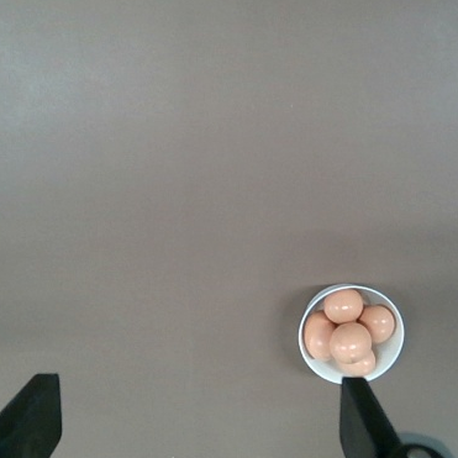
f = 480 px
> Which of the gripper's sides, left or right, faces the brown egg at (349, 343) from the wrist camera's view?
right
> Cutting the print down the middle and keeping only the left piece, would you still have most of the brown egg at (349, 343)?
no
